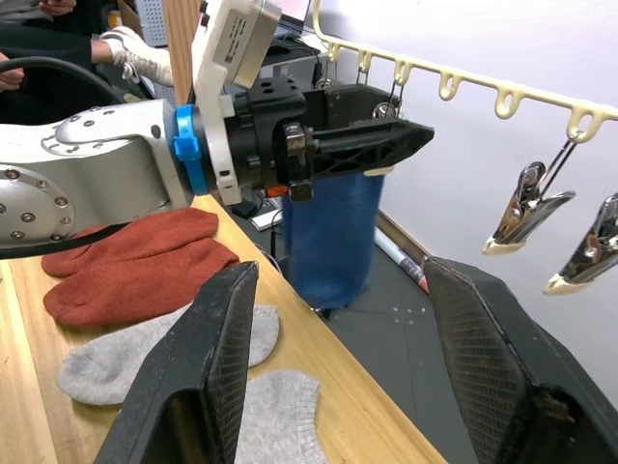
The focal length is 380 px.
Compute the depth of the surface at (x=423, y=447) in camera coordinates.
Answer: About 11.5 in.
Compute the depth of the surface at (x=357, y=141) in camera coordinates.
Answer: About 8.5 in.
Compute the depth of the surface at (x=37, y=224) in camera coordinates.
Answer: About 7.4 in.
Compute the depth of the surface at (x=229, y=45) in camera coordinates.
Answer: About 7.0 in.
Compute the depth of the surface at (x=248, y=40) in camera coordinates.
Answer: About 7.0 in.
